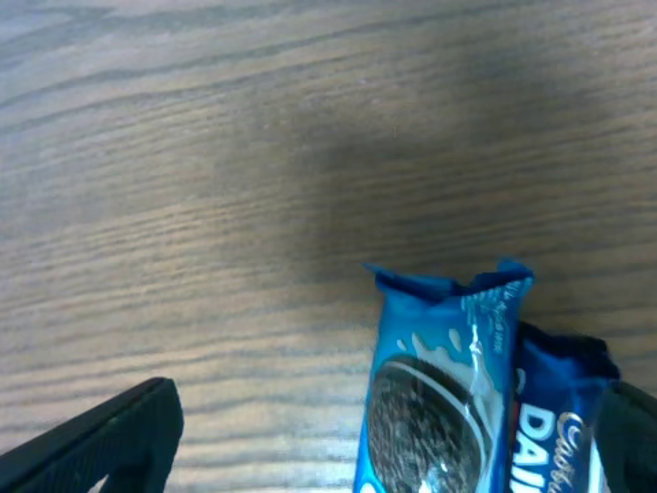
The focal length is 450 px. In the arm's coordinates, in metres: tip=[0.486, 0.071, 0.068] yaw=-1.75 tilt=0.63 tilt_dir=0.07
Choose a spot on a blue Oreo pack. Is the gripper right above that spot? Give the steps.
Blue Oreo pack: at (434, 444)
Where the gripper would land: (402, 382)
Gap right in the picture ~ 0.009 m
Gap up in the picture ~ -0.017 m
Picture right, in the arm's axes = (cos(yaw), sin(yaw)) = (cos(-1.75), sin(-1.75)) = (-0.178, -0.984)
Picture up, in the arm's axes = (-sin(yaw), cos(yaw)) = (0.984, -0.178)
Move = gap right * picture right + gap up * picture up = 0.009 * (-0.178, -0.984) + (-0.017) * (0.984, -0.178) = (-0.018, -0.006) m
Target = tip + move = (0.486, 0.071) + (-0.018, -0.006) = (0.468, 0.065) m
Distance to move = sqrt((-0.018)**2 + (-0.006)**2) = 0.019 m
Lined up (within 0.02 m)? 0.019 < 0.02, so yes
